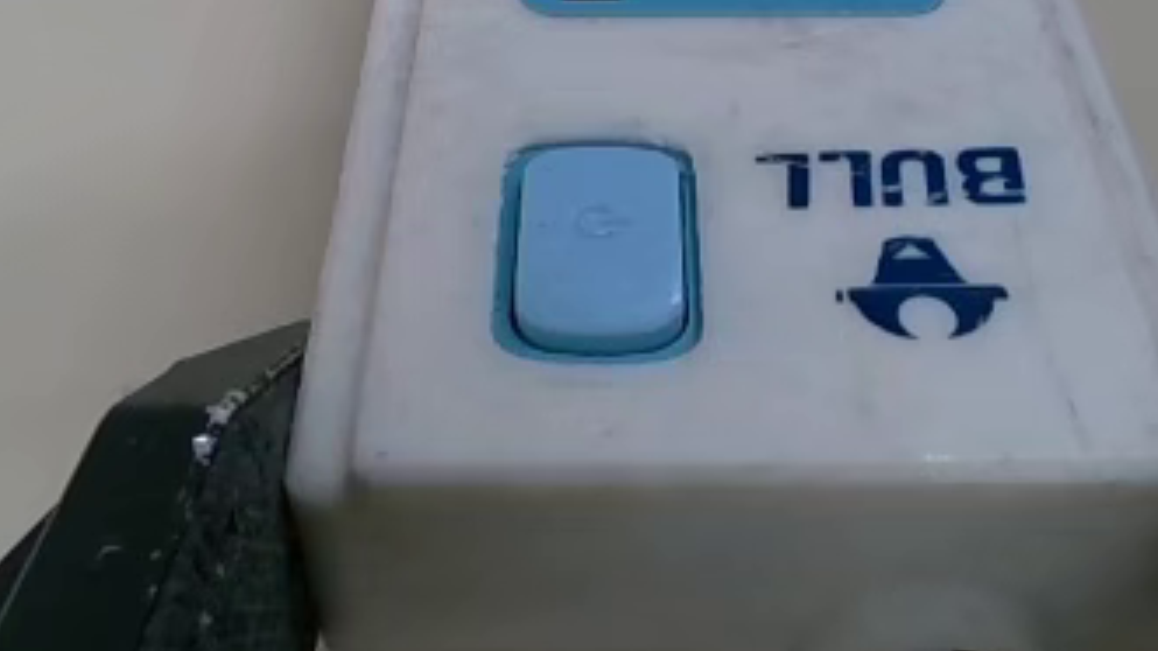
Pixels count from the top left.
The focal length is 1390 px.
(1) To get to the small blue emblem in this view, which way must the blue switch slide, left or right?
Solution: right
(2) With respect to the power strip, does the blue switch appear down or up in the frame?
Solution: down
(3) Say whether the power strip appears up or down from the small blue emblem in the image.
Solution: up
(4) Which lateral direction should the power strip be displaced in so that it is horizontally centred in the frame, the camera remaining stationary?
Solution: left
